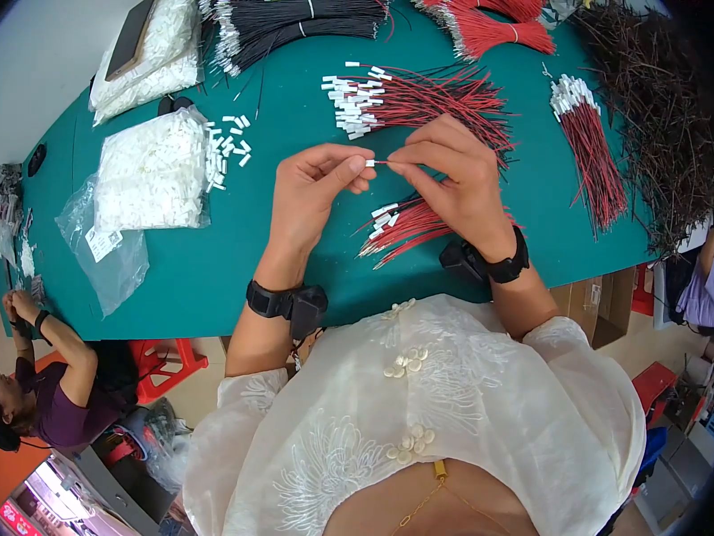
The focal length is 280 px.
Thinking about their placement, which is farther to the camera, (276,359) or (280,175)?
(276,359)

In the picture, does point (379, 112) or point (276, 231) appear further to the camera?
point (379, 112)

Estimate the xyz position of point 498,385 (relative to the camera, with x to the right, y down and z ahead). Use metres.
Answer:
(0.117, 0.094, 0.188)

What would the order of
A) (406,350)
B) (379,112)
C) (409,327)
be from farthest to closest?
(379,112) > (409,327) > (406,350)

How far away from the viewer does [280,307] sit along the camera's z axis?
0.29 metres

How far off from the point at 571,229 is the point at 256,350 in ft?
1.63

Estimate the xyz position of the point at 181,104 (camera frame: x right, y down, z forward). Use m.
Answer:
(-0.271, -0.262, 0.310)

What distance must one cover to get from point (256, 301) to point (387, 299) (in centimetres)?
17.5

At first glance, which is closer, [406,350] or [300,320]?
[406,350]

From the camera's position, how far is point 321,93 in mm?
312

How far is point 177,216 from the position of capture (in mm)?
307

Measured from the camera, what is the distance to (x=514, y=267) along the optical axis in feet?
0.83

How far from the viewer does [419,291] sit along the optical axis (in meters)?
0.37

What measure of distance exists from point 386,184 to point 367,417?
264 millimetres

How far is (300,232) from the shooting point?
250 millimetres

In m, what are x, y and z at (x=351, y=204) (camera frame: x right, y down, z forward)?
(-0.007, -0.080, 0.340)

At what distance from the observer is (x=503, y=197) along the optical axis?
34.1cm

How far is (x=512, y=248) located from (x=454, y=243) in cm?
6.9

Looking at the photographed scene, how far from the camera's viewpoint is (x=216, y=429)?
209 mm

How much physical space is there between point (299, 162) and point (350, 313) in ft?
0.71

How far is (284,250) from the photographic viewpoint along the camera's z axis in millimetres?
254

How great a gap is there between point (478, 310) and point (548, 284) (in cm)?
14.1

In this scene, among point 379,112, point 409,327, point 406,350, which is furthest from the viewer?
point 379,112
